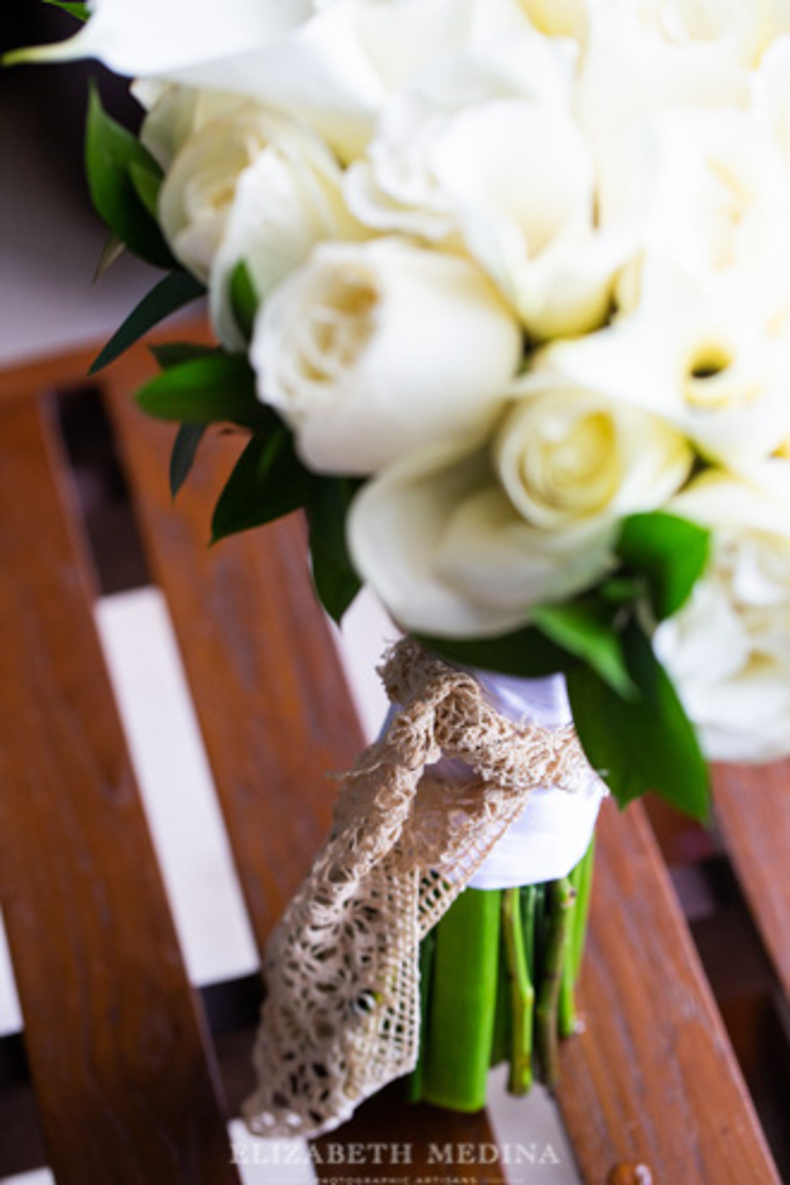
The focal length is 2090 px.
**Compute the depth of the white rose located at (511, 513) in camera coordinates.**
Approximately 446 mm.

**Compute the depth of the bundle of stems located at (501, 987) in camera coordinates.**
Approximately 642 mm.

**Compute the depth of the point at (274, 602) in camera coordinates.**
Approximately 776 mm.

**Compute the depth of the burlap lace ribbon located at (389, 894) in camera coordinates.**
Approximately 597 mm.

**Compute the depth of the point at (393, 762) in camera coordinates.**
Approximately 565 mm.

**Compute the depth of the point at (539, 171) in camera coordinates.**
Approximately 436 mm.

